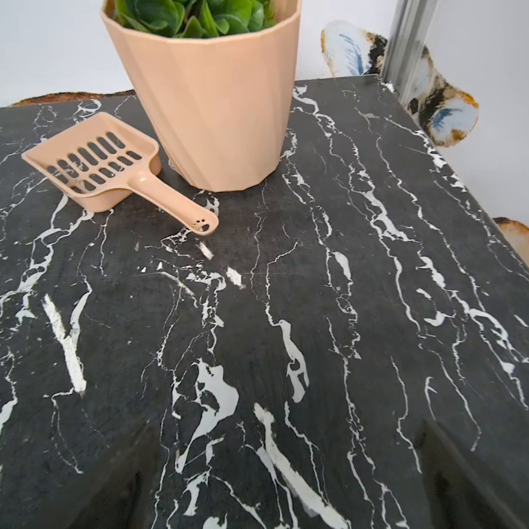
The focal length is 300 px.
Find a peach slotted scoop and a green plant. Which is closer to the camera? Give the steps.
Peach slotted scoop: at (99, 160), depth ≈ 28.8 cm
Green plant: at (182, 19), depth ≈ 17.7 cm
Compare the depths: 17.7 < 28.8
Closer: green plant
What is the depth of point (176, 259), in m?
0.236
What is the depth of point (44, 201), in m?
0.265
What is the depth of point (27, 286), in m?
0.219
